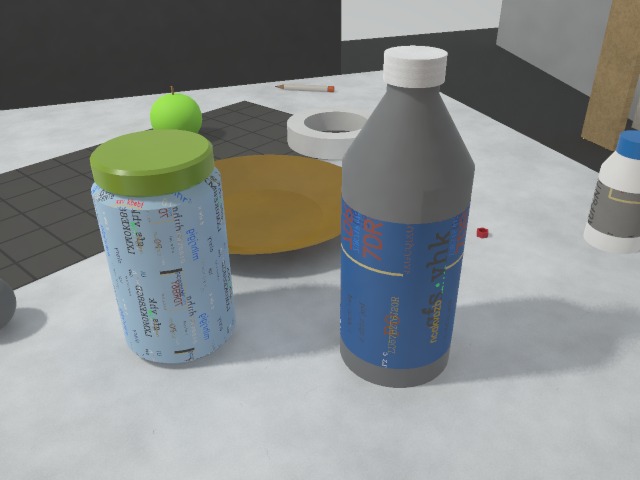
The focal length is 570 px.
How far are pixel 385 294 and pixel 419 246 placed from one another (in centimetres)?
3.5

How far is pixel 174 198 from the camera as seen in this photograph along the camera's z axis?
0.302m

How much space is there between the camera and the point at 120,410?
32.6cm

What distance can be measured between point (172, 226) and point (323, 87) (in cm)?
61.0

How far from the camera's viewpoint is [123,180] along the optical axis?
0.293 meters

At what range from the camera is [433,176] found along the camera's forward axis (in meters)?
0.274

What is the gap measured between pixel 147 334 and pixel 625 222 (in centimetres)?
36.8

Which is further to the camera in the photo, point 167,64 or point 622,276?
point 167,64

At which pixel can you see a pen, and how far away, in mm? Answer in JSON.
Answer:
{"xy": [307, 87], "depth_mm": 871}

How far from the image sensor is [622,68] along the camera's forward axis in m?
2.787

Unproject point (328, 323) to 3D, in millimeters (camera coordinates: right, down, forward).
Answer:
(6, 57, 392)

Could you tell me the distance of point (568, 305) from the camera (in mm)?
407

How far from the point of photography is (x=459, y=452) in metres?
0.299

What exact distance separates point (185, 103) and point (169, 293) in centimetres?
39.0

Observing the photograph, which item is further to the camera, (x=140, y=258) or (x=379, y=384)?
(x=379, y=384)

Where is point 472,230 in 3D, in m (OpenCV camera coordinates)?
(0.133, -0.008, 0.501)

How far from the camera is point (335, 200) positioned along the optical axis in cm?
52.9

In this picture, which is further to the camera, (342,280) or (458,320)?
(458,320)
